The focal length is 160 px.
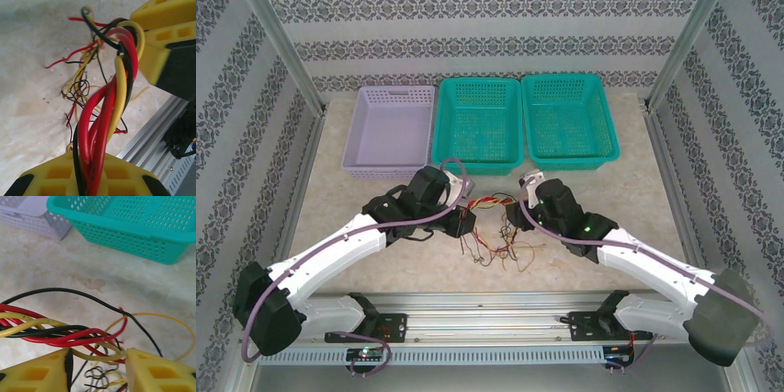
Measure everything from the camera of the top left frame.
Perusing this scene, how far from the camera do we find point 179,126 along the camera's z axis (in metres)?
0.40

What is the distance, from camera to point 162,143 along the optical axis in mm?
380

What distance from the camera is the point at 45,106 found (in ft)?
0.81

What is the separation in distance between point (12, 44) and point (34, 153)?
169 millimetres

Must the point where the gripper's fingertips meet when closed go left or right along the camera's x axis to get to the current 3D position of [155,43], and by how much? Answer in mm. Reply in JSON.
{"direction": "right", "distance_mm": 44}

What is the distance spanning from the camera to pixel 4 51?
22.8 cm

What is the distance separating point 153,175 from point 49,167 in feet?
0.14

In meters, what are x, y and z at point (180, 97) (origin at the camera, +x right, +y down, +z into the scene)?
(0.065, -0.001, 0.130)

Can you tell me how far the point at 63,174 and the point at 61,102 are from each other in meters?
0.20

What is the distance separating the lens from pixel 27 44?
0.812ft

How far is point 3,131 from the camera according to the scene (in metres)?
0.21

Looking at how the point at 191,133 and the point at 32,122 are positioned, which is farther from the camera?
the point at 191,133

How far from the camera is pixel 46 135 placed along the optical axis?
0.792 ft

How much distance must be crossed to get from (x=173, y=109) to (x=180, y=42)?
355 mm

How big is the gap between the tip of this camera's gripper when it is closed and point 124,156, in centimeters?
24.0

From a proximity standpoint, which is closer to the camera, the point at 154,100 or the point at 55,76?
the point at 55,76

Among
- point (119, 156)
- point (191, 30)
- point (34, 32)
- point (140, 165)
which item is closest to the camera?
point (191, 30)

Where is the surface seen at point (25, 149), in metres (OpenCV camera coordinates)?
(-0.104, 0.074, 0.223)

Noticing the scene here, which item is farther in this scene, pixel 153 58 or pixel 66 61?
pixel 66 61

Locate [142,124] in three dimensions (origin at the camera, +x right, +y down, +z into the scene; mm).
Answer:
(95, 58, 353)

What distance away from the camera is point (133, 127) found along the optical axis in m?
0.34

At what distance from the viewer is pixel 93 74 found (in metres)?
0.30

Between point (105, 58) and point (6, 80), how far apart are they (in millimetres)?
189

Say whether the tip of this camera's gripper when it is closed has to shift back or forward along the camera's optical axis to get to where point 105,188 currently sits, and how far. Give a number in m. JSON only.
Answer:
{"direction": "back", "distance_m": 0.037}

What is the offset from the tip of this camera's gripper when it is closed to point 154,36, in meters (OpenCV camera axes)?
(0.045, -0.078, 0.021)

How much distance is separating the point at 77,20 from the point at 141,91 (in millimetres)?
200

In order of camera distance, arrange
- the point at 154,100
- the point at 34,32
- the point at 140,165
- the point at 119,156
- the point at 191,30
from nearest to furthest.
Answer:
the point at 191,30 → the point at 34,32 → the point at 119,156 → the point at 140,165 → the point at 154,100
